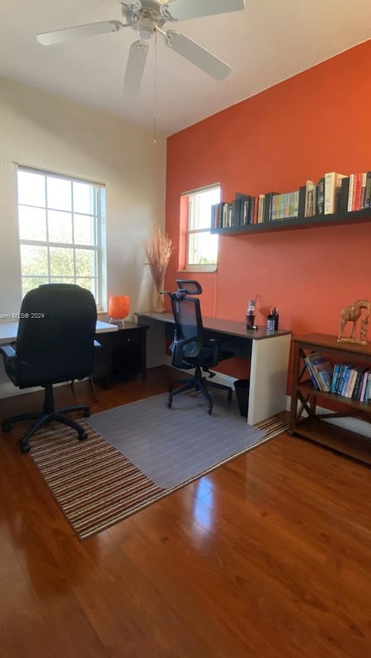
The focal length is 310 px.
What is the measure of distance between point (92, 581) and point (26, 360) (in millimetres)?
1287

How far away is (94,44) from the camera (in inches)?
86.9

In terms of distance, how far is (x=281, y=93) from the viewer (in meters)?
2.70

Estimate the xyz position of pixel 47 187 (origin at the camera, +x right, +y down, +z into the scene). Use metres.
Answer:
(-1.43, -1.47, 3.11)

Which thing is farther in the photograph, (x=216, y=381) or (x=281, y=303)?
(x=216, y=381)

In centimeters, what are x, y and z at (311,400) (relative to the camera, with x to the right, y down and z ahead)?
(106, 60, 271)

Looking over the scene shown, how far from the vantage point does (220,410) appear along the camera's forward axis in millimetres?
2954

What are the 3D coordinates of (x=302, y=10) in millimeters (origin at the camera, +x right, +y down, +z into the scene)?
(743, -2044, 1939)

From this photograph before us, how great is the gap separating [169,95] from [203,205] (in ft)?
3.78

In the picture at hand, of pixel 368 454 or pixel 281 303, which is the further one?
pixel 281 303

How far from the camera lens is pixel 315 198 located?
233 cm

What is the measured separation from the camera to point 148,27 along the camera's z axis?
5.37 feet

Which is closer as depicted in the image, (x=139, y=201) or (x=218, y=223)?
(x=218, y=223)

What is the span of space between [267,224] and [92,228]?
79.0 inches

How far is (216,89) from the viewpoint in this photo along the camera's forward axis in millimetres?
2801

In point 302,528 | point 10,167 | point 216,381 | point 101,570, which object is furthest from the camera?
point 216,381

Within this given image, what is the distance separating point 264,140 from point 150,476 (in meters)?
2.99

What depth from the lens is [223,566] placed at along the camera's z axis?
4.56ft

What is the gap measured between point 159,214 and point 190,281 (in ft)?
5.61

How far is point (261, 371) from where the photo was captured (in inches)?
103

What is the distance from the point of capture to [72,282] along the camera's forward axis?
3.45 meters

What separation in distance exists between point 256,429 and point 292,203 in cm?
186

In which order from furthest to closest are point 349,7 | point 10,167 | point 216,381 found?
point 216,381
point 10,167
point 349,7
